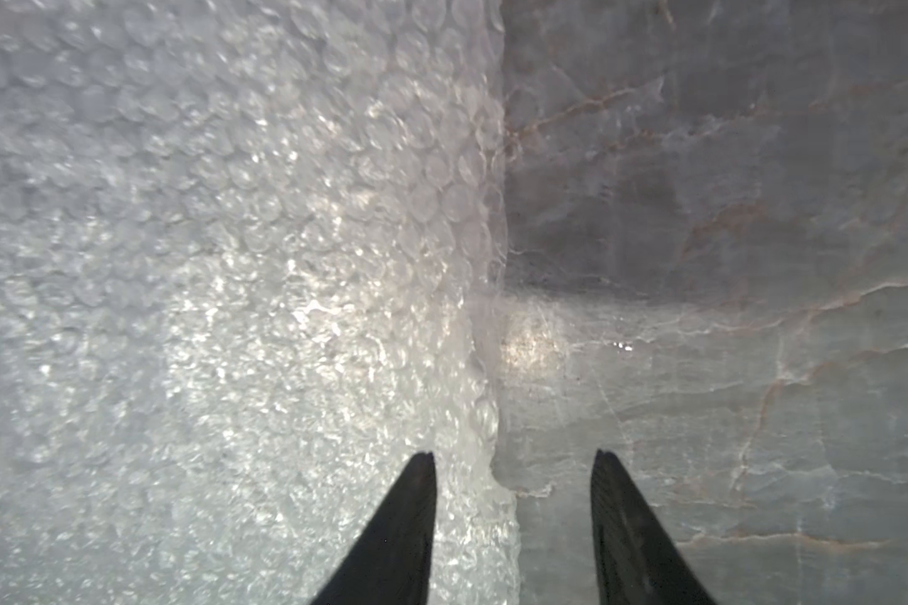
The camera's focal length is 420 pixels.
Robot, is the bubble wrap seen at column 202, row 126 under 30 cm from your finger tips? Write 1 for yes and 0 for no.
1
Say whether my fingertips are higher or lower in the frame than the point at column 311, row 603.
higher
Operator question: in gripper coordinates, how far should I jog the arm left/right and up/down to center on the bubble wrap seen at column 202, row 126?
left: 9.5 cm and up: 5.9 cm
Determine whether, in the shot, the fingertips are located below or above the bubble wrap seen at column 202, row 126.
below
